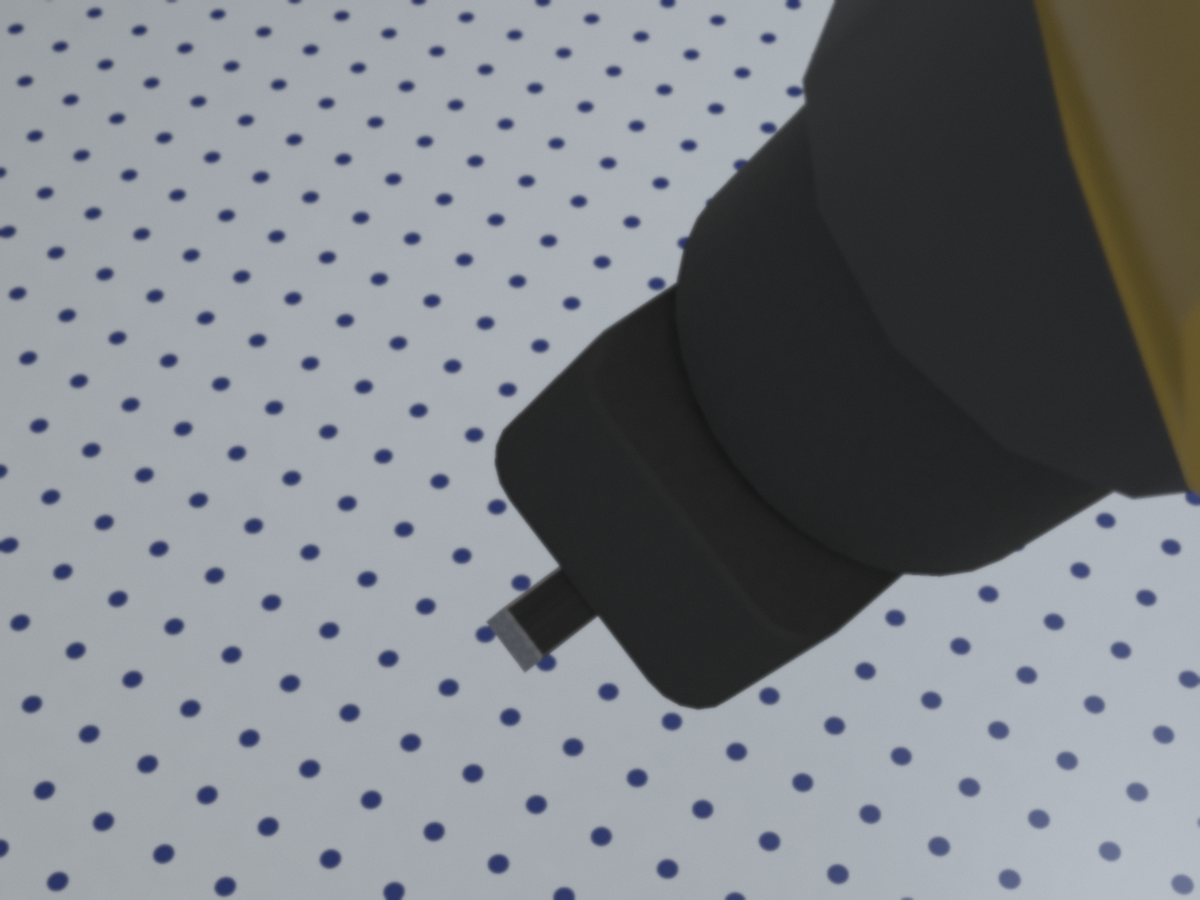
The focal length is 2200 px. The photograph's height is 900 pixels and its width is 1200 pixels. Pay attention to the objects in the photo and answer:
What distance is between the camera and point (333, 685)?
5.760 ft

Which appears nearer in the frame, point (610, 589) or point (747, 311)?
point (747, 311)

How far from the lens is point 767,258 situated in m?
0.26

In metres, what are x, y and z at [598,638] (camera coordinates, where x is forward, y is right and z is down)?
(1.777, -0.001, 0.152)

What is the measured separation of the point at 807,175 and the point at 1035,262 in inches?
1.73

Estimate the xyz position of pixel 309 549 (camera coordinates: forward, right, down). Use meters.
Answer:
(1.837, -0.243, 0.083)

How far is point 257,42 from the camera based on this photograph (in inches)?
87.33

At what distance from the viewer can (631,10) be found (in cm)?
223.4

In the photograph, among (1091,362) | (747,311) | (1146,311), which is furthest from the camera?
(747,311)

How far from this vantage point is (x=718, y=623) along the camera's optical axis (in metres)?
0.28

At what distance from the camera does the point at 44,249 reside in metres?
2.05

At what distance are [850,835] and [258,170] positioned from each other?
88.2 cm

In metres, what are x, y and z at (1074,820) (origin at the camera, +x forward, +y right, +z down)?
(1.667, 0.360, 0.281)

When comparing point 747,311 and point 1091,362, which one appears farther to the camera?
point 747,311

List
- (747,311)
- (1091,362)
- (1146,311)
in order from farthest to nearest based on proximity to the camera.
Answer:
(747,311) → (1091,362) → (1146,311)

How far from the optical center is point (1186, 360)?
173 mm

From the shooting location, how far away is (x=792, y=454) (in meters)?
0.27

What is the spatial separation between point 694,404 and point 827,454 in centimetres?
2.4

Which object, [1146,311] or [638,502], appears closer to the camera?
[1146,311]

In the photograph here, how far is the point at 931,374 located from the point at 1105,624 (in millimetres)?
1585

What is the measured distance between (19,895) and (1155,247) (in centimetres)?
159.1

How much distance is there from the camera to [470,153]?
2.12 m

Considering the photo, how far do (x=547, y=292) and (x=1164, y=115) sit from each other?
1837 millimetres
